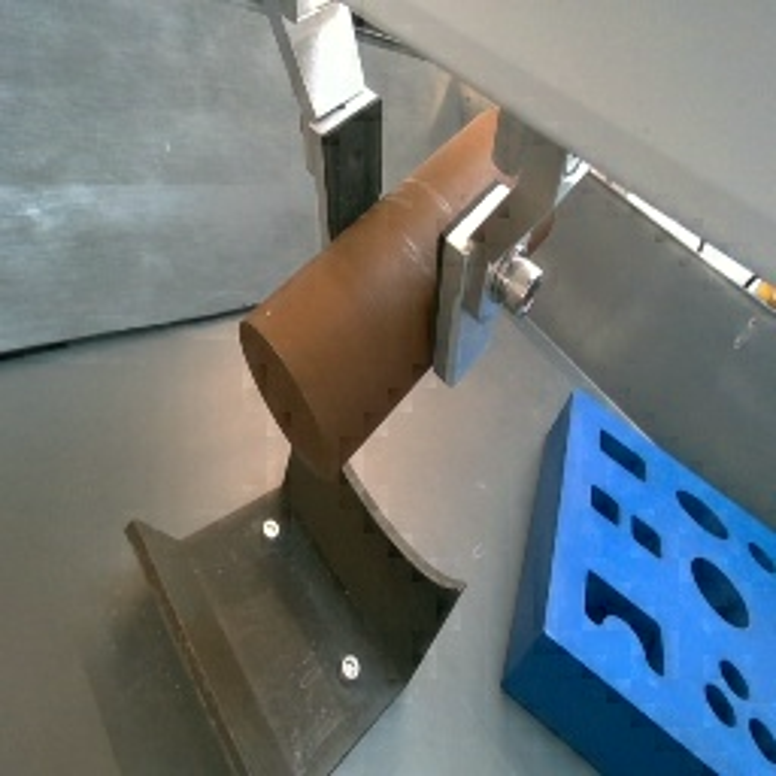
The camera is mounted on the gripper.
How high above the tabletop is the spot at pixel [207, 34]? approx. 12.8 cm
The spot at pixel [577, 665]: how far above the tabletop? approx. 4.7 cm
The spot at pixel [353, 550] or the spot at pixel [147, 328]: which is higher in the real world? the spot at pixel [353, 550]
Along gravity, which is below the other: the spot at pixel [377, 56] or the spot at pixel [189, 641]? the spot at pixel [189, 641]
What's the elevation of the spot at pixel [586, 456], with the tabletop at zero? approx. 5.0 cm
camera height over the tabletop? approx. 24.1 cm
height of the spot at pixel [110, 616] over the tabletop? approx. 0.0 cm
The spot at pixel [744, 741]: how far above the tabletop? approx. 5.1 cm
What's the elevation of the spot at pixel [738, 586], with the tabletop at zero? approx. 5.0 cm
